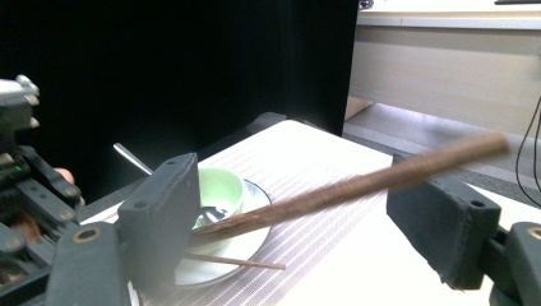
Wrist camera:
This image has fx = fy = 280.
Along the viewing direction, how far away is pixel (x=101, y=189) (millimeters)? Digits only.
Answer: 1265
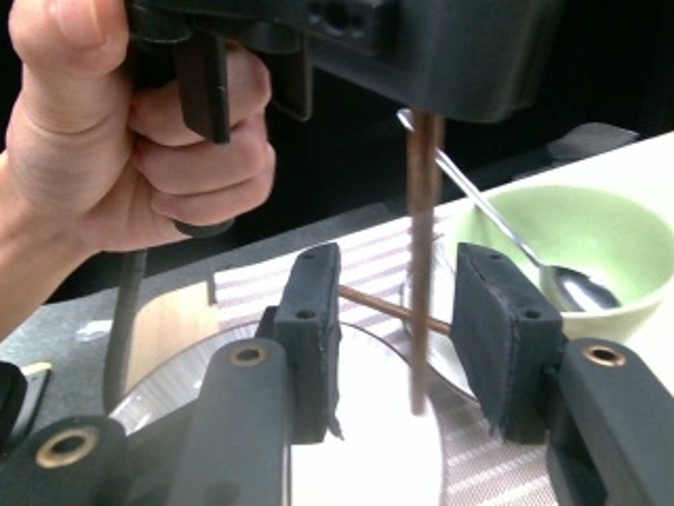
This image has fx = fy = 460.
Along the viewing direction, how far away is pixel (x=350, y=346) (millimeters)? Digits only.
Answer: 268
